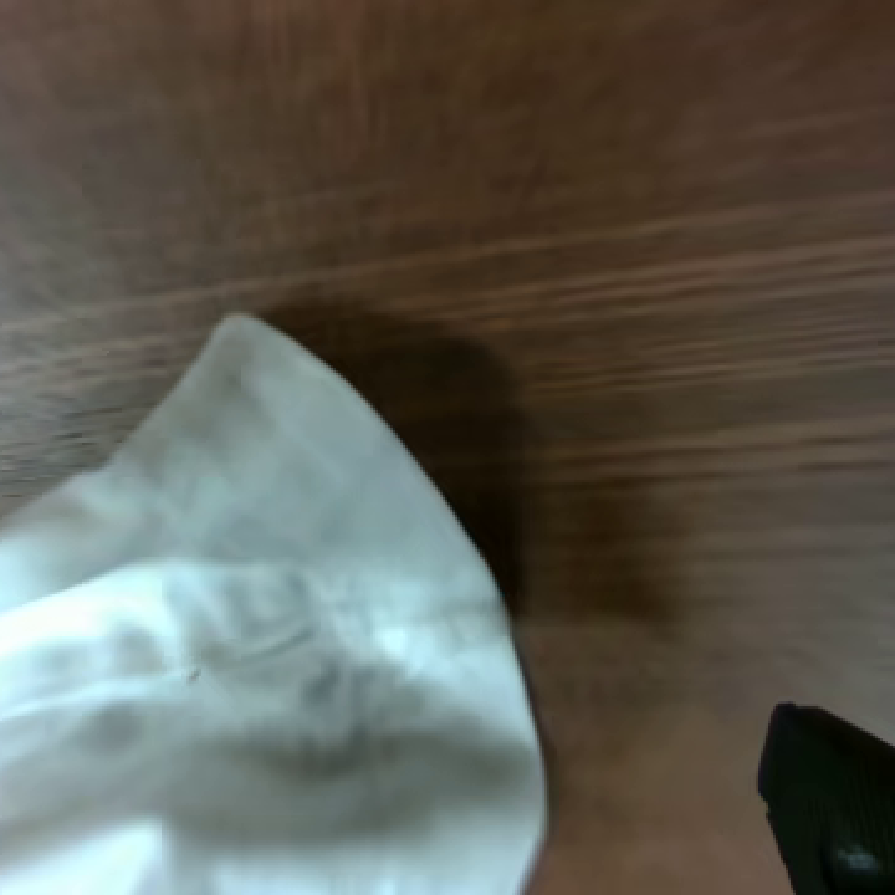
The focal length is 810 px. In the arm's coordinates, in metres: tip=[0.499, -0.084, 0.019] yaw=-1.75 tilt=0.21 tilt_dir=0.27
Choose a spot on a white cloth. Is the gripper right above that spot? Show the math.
White cloth: at (215, 630)
Spot straight below the gripper: (407, 647)
Error right in the picture ~ -0.029 m
Error up in the picture ~ 0.002 m
Picture right, in the arm's axes = (cos(yaw), sin(yaw)) = (cos(-1.75), sin(-1.75)) = (-0.178, -0.984)
Picture up, in the arm's axes = (-sin(yaw), cos(yaw)) = (0.984, -0.178)
Move = error right * picture right + error up * picture up = -0.029 * (-0.178, -0.984) + 0.002 * (0.984, -0.178) = (0.007, 0.028) m
Goal = tip + move = (0.499, -0.084) + (0.007, 0.028) = (0.506, -0.056) m
Length of the move = sqrt(0.007**2 + 0.028**2) = 0.029 m
Lined up (within 0.02 m)? 0.029 >= 0.02, so no
